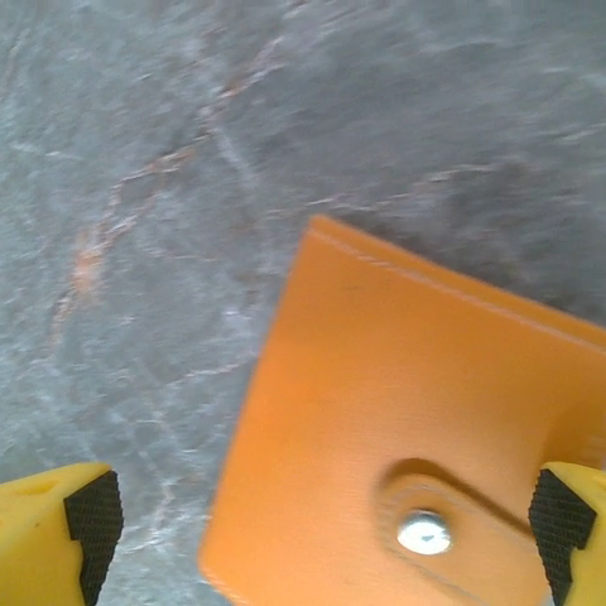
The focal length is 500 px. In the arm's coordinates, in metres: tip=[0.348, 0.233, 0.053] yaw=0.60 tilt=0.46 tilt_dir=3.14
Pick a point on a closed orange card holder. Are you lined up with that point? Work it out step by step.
Closed orange card holder: at (419, 418)
Spot straight below the gripper: (357, 440)
Gap right in the image ≈ 0.015 m
Gap up in the image ≈ 0.007 m
Image right, in the arm's axes = (cos(yaw), sin(yaw)) = (cos(0.60), sin(0.60)) = (0.825, 0.565)
Image up, in the arm's axes = (-sin(yaw), cos(yaw)) = (-0.565, 0.825)
Move = gap right × image right + gap up × image up = 0.015 × (0.825, 0.565) + 0.007 × (-0.565, 0.825) = (0.008, 0.014) m
Target = tip + move = (0.348, 0.233) + (0.008, 0.014) = (0.356, 0.247) m
Distance to move = √(0.008² + 0.014²) = 0.016 m
Lined up (within 0.02 m)? 0.016 < 0.02, so yes
